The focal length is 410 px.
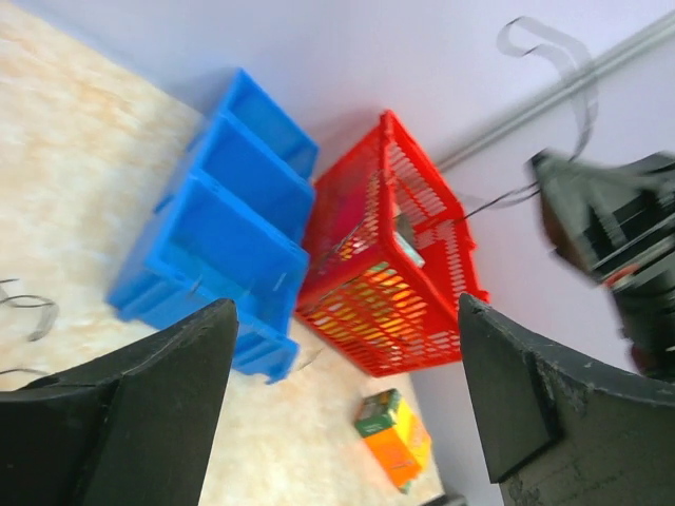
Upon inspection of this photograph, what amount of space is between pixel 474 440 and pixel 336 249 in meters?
0.537

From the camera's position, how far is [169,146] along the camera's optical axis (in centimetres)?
63.5

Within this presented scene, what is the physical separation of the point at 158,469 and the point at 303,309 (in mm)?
574

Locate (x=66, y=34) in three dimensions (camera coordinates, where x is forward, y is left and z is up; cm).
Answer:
(57.4, 38.8, 30.9)

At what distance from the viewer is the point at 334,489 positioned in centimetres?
58.4

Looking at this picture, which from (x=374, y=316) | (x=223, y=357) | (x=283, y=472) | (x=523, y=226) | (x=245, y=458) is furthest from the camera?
(x=523, y=226)

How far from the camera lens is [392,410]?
0.668 m

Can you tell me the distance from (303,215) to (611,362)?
617 millimetres

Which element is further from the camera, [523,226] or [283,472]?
[523,226]

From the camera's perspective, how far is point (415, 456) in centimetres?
65.9

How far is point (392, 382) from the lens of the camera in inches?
33.27

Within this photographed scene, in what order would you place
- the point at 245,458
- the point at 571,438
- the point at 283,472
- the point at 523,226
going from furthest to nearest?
the point at 523,226, the point at 283,472, the point at 245,458, the point at 571,438

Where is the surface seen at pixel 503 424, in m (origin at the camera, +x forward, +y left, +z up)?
(0.105, -0.041, -0.044)

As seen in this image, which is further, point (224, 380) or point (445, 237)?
point (445, 237)

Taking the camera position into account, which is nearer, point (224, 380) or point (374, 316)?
point (224, 380)

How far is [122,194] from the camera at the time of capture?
0.526m

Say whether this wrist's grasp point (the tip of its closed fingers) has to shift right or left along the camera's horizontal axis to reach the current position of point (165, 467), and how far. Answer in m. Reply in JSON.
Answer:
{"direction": "left", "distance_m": 0.041}

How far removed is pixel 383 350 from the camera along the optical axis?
0.712 m

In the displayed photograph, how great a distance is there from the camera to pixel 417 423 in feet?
2.336

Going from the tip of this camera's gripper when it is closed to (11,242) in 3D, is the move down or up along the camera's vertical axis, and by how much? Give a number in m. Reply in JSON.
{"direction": "up", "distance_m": 0.030}

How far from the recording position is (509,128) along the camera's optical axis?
96.7cm

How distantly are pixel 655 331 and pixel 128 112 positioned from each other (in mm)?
678

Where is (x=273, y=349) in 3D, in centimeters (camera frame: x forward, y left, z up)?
(47.8, 8.0, -11.1)

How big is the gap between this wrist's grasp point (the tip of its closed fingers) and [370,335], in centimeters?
55.1

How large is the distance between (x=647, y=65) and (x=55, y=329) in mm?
1095

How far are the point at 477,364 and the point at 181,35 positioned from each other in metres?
0.686

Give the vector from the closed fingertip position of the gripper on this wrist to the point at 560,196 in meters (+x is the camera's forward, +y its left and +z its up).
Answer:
(0.103, -0.133, 0.054)
